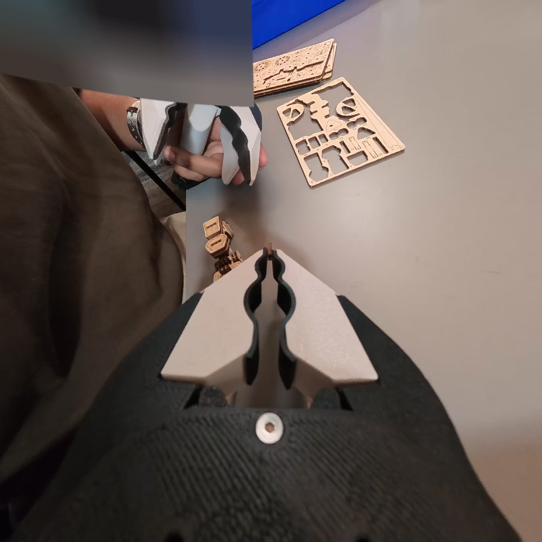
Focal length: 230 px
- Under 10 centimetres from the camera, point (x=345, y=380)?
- Yes.
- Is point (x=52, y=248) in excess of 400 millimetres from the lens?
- No.
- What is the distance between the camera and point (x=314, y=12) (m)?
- Around 0.405 metres.
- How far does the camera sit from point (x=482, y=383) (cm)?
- Maybe 12.0 centimetres.
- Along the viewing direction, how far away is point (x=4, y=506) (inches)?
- Roughly 7.4 inches from the viewpoint.
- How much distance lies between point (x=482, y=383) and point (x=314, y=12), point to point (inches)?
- My estimate is 23.4 inches.
